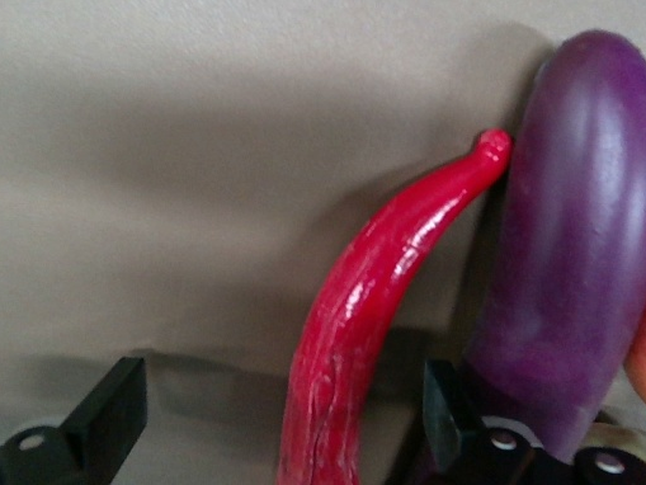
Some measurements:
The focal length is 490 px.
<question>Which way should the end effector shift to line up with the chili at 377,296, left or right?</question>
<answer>Right</answer>
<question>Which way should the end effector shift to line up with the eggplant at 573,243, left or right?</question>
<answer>Right</answer>
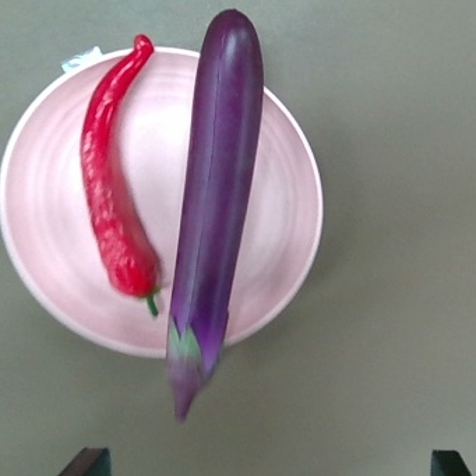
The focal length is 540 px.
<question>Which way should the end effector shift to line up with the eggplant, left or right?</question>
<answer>Left</answer>
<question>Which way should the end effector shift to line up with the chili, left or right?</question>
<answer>Left</answer>
